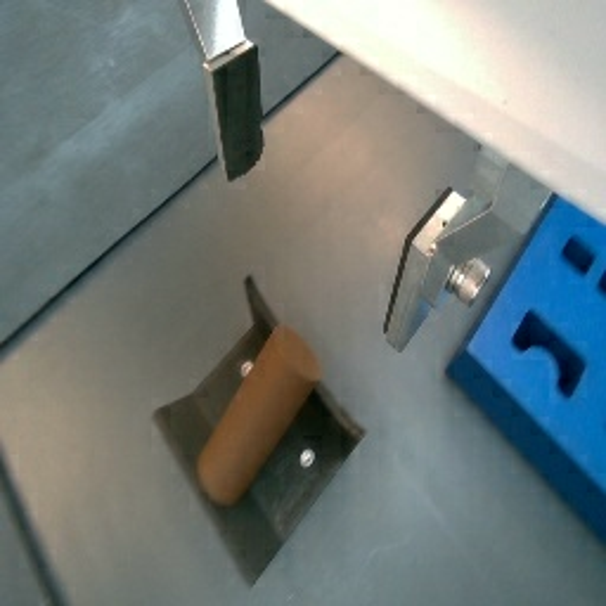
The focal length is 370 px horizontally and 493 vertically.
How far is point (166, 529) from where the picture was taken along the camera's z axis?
11.53 inches

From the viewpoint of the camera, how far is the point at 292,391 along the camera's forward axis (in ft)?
0.782

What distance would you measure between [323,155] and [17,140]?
28.6cm

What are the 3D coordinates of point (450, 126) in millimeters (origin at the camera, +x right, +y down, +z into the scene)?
(176, -151, 418)

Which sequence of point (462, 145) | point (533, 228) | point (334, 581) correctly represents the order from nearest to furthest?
point (334, 581) < point (533, 228) < point (462, 145)

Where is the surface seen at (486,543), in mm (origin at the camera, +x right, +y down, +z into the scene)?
(150, 143, 289)

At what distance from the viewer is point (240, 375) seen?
12.74 inches

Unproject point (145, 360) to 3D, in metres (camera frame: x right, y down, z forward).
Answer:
(-0.137, 0.040, 0.335)

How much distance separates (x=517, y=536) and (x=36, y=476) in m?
0.393

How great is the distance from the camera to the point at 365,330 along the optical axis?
0.344 meters

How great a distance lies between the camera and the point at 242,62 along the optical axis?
13.3 cm

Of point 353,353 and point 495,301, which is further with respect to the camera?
point 353,353

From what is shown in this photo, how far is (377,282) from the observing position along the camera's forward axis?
35.9cm

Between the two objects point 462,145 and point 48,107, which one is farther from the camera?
point 462,145

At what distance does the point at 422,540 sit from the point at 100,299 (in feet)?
1.076

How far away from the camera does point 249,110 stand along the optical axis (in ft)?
0.471

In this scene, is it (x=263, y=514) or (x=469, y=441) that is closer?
(x=263, y=514)

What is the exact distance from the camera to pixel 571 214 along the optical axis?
321mm

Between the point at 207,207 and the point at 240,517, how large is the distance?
23.0 cm

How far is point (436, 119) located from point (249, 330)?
0.282 meters

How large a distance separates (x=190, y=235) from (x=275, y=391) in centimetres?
19.0

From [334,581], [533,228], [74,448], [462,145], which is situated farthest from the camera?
[462,145]

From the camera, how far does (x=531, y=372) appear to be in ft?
0.916
